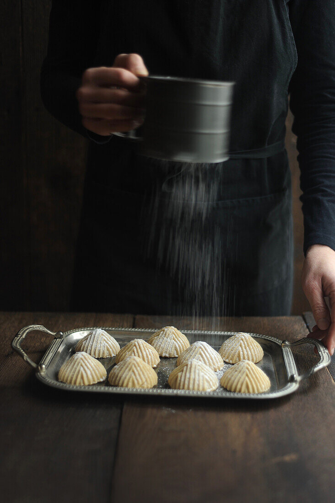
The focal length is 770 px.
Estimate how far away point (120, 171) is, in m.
1.083
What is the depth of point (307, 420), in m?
0.775
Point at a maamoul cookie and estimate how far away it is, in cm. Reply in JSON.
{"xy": [193, 377], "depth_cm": 82.8}
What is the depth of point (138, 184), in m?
1.077
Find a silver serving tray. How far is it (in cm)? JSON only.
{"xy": [271, 362], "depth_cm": 90.5}
